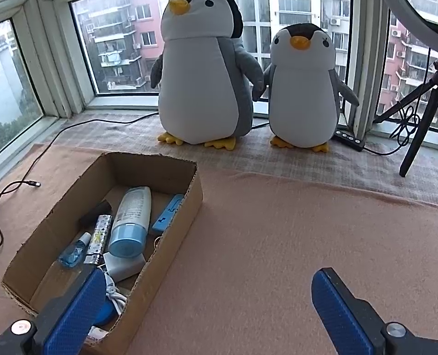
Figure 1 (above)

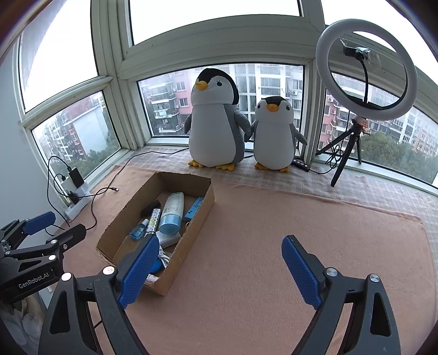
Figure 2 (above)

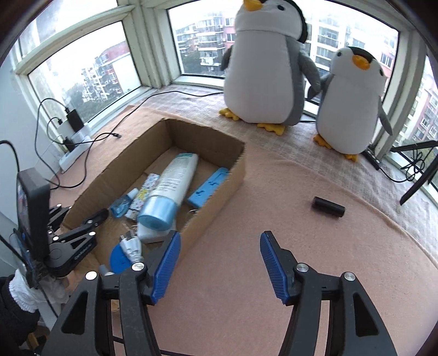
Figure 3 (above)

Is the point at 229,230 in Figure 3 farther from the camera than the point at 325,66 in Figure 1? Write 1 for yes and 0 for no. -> 0
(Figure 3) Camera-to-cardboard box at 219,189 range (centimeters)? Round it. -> 17
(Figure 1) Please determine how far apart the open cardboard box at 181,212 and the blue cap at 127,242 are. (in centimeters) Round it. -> 7
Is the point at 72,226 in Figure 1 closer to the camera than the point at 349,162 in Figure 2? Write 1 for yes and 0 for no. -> 1
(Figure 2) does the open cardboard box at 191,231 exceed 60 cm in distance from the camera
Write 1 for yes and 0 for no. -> 0
